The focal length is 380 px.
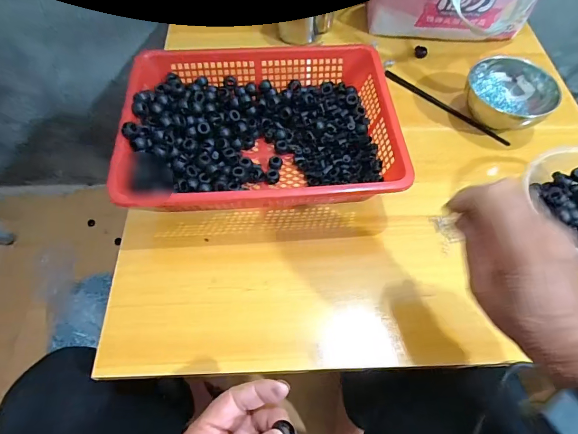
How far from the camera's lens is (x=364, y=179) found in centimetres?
42.2

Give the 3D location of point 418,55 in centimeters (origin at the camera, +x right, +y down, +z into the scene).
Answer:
(19.9, -24.8, 58.1)

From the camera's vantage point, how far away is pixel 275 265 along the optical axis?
1.297 ft

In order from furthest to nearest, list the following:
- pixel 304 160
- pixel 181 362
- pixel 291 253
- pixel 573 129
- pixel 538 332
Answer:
pixel 573 129
pixel 304 160
pixel 291 253
pixel 181 362
pixel 538 332

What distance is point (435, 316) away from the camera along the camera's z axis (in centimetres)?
37.9

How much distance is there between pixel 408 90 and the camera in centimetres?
53.9

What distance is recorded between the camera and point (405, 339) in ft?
1.240

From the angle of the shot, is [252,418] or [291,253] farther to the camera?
[291,253]

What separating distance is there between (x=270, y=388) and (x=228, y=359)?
0.288 ft

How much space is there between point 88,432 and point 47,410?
0.043 meters

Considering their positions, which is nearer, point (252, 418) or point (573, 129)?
point (252, 418)

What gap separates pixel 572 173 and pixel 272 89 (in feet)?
1.206

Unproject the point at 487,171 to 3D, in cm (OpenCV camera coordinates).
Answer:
(24.1, -5.5, 45.7)

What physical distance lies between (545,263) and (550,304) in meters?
0.028

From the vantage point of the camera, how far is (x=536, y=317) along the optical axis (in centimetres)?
24.7

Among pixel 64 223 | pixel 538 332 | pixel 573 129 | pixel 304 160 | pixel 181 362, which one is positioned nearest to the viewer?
pixel 538 332

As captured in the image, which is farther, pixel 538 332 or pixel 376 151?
pixel 376 151

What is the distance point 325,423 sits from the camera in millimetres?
759

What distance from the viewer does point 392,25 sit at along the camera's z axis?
22.95 inches

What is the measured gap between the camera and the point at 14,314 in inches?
34.92

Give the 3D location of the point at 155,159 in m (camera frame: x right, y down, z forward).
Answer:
(-0.144, -0.062, 0.408)

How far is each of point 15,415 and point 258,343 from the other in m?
0.226

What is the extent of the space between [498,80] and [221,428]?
521mm
